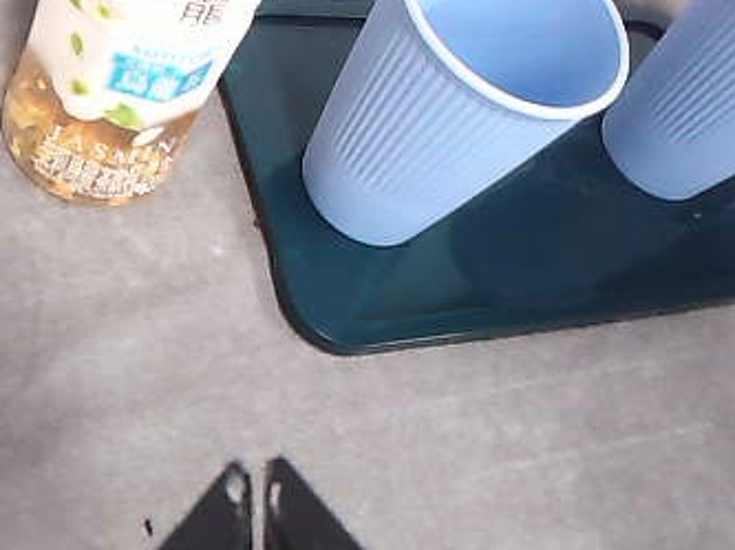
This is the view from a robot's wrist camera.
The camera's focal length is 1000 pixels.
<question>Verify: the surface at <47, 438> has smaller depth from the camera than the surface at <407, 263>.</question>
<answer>yep</answer>
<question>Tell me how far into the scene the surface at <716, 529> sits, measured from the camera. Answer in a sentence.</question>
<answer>The range from the camera to the surface at <716, 529> is 0.404 m.</answer>
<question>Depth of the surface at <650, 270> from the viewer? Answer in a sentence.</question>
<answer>The picture puts the surface at <650, 270> at a depth of 0.447 m.</answer>
